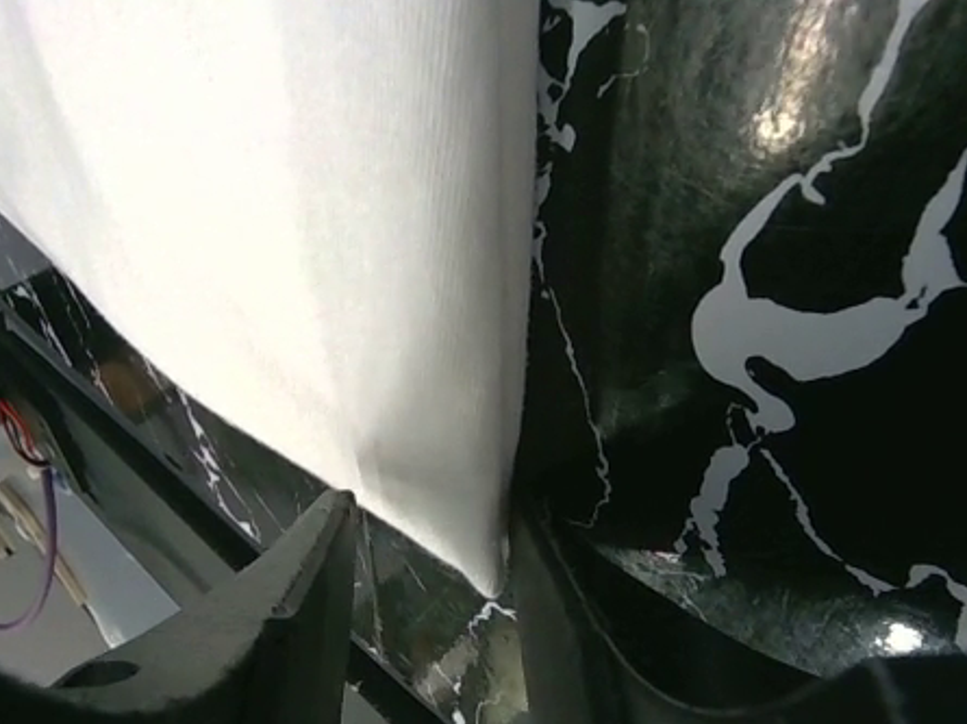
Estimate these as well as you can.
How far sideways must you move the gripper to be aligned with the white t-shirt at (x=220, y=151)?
It's 3.2 centimetres left.
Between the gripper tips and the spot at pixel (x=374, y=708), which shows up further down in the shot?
In the shot, the spot at pixel (x=374, y=708) appears further down.
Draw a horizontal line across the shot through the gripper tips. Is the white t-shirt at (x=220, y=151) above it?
Yes.
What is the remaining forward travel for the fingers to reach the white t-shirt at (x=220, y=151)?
About 3.1 centimetres along the axis.
